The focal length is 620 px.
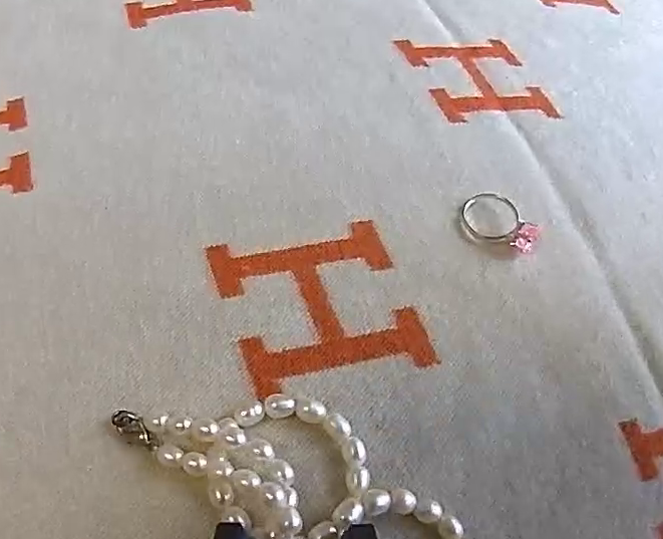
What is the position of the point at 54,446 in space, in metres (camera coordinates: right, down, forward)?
(-0.063, 0.038, 0.125)

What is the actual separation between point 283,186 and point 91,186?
0.05 metres

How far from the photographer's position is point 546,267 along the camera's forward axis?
168mm

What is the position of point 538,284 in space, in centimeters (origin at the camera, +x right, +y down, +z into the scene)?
(5.7, 0.3, 16.4)

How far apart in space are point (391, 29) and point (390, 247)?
10.0cm

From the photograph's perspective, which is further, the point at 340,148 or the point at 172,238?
the point at 340,148

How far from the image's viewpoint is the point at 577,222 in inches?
7.04

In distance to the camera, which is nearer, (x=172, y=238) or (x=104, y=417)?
(x=104, y=417)

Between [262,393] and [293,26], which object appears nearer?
[262,393]

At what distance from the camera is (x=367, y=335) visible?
0.15 m

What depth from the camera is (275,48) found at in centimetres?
20.4

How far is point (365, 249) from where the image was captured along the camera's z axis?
16.2cm

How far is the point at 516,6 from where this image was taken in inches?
9.52

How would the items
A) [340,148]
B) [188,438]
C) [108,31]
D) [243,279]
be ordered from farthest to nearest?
[108,31]
[340,148]
[243,279]
[188,438]

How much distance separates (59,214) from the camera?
159 millimetres

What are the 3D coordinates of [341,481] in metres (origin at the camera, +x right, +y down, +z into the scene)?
(0.003, 0.046, 0.130)

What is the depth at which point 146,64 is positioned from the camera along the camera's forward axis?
0.637ft

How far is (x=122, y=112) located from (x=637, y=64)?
8.13 inches

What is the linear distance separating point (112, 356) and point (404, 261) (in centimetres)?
7.8

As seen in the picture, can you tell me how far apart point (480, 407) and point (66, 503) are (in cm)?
9.9

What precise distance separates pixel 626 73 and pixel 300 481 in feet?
0.69

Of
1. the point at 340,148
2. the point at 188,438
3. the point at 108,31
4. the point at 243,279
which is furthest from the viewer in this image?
the point at 108,31

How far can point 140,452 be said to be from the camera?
0.13 meters
